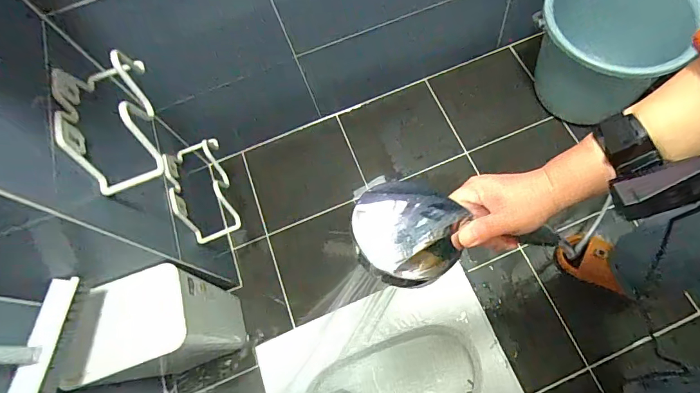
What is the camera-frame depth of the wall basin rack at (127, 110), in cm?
65.9
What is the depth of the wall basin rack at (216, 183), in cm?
93.7
